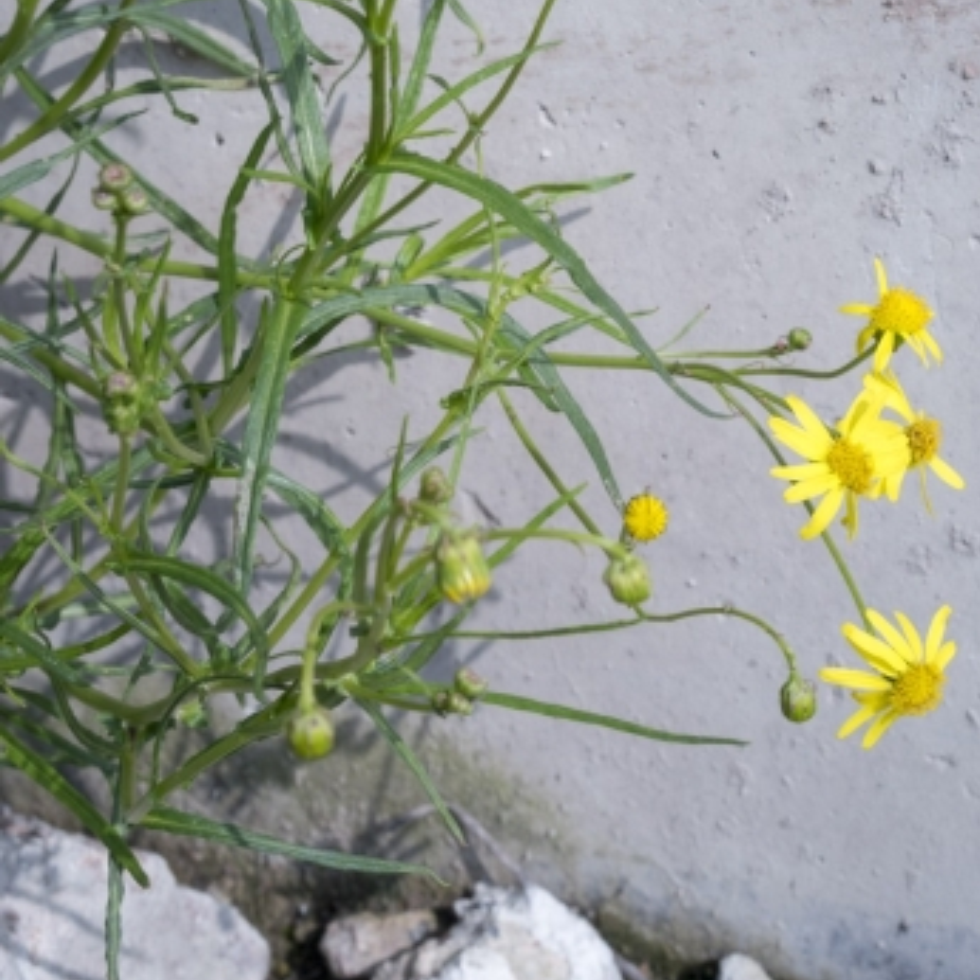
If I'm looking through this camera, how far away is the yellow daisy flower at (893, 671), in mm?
329 mm, roughly.

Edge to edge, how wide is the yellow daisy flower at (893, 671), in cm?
It's about 2.3 cm across.

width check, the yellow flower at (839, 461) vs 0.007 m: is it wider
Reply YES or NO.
YES

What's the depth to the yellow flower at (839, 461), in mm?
315 mm.

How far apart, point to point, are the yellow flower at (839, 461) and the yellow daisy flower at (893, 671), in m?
They're about 0.034 m apart.

